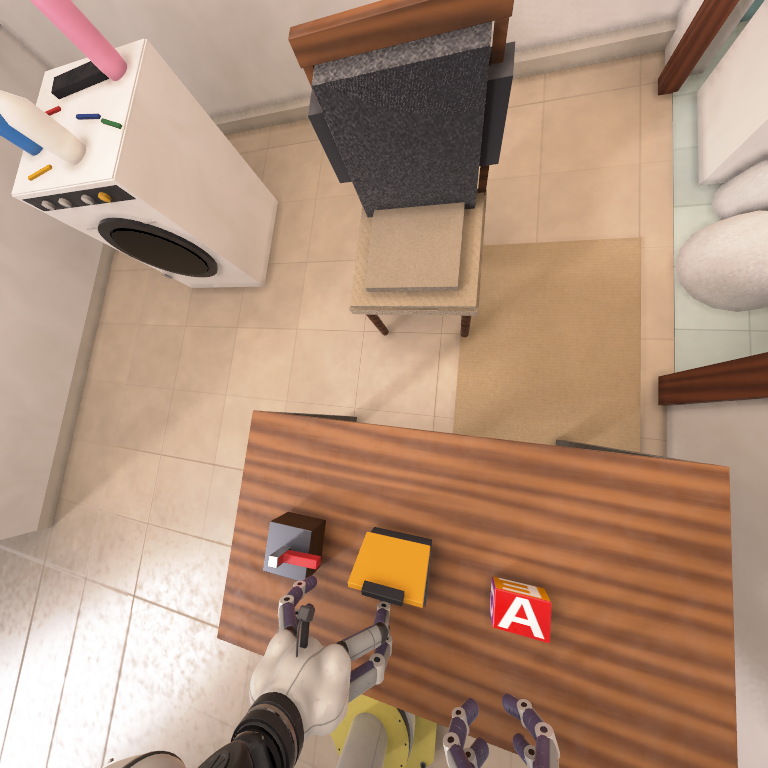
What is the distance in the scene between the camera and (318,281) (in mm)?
1750

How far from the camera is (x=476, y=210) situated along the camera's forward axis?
1.067 metres

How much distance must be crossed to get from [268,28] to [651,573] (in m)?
2.841

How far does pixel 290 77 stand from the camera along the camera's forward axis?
1771 millimetres

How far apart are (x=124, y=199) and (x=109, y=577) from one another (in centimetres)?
230.6

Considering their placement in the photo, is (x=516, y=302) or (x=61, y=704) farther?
(x=61, y=704)

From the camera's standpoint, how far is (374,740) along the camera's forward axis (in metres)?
1.116

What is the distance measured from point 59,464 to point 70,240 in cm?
165.2

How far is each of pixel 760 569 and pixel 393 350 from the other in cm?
148.6

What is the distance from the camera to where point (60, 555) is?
1.983m

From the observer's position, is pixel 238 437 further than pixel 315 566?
Yes

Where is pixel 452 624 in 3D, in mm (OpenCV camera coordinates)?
(160, 561, 645)

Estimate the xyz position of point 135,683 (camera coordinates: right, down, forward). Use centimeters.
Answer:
(-152.4, 183.7, 169.4)

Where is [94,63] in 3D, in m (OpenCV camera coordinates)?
(-1.102, -1.220, 1.052)

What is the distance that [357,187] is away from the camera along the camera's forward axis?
1029 millimetres

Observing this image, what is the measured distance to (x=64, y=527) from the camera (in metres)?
2.009

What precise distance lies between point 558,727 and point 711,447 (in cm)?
103.5

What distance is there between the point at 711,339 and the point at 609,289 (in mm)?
450

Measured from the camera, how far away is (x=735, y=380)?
893mm

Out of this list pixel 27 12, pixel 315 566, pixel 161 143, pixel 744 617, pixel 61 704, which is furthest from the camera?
pixel 61 704

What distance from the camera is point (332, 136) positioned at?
0.867 m

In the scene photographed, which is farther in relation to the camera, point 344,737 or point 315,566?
point 344,737

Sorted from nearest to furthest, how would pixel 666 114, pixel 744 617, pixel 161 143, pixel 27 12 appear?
1. pixel 744 617
2. pixel 161 143
3. pixel 666 114
4. pixel 27 12
